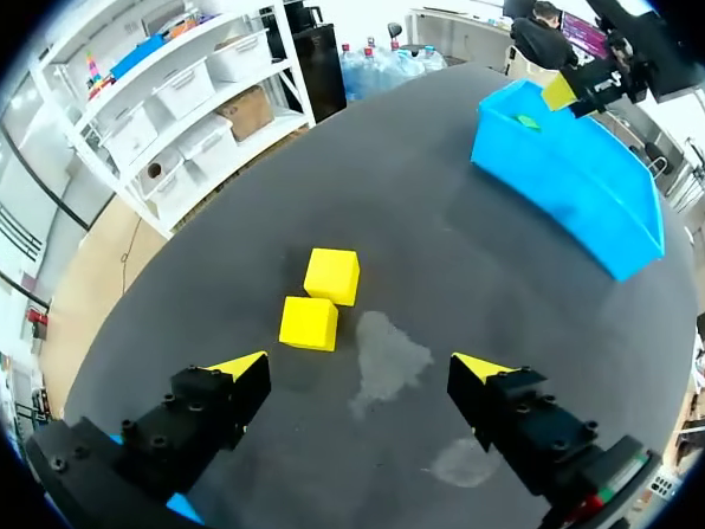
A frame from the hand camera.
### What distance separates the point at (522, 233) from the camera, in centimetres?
Somewhere near 18.8 centimetres.

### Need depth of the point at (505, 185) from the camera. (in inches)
Approximately 8.4 inches.

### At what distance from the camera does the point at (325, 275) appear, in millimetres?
It's roughly 162 millimetres from the lens.

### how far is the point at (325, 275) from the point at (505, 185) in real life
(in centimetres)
roughly 20.4 centimetres

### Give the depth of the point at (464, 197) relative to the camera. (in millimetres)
Depth: 214 millimetres.

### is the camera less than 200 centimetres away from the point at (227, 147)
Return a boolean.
True

